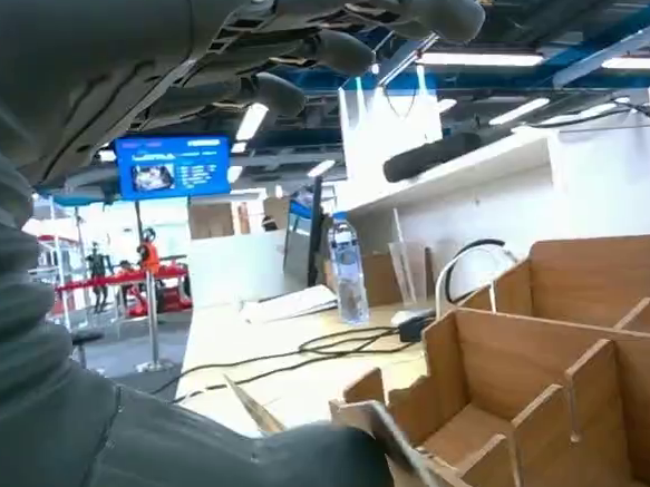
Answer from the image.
Looking at this photo, what's the depth of the surface at [641, 204]? Use a full sentence.
Answer:
In this image, the depth of the surface at [641, 204] is roughly 18.2 in.
how far away is the wooden divider box at [619, 381] from the camera in this shot
Use a full sentence.
Answer:
The image puts the wooden divider box at [619, 381] at a depth of 6.1 in.
